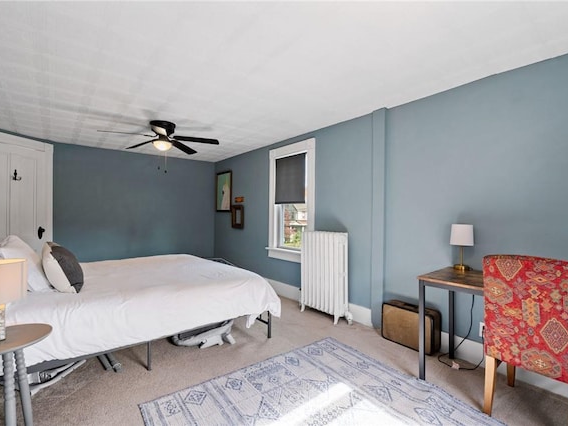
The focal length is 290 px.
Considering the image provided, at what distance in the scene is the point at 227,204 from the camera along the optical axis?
19.4 feet

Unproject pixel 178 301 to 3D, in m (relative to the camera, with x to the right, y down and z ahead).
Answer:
(-0.84, 0.70, 2.35)

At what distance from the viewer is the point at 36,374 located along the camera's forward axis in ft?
6.84

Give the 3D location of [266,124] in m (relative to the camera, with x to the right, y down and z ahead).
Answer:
(-0.22, -1.12, 3.73)

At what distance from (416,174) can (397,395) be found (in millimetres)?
1972

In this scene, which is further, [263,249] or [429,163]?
[263,249]

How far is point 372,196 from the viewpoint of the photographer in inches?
131

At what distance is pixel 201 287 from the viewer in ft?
8.24

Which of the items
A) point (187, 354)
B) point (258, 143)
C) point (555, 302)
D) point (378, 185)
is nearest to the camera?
point (555, 302)

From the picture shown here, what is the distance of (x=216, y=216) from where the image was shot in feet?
20.6

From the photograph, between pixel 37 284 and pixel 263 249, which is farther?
pixel 263 249

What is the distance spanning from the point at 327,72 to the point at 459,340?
8.50 feet

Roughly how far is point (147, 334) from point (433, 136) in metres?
3.02

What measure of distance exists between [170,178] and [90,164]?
1.31 meters

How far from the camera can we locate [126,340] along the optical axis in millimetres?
2138

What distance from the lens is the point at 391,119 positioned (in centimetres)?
317

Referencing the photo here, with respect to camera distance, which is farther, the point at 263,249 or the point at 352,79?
the point at 263,249

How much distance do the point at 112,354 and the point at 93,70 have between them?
2.40 metres

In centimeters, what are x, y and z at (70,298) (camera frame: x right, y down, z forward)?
(-150, 60, 210)

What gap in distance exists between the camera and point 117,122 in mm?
3612

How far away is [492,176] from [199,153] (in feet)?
14.7

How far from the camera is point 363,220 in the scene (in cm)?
344

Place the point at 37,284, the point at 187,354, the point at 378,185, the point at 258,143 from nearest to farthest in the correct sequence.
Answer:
the point at 37,284
the point at 187,354
the point at 378,185
the point at 258,143
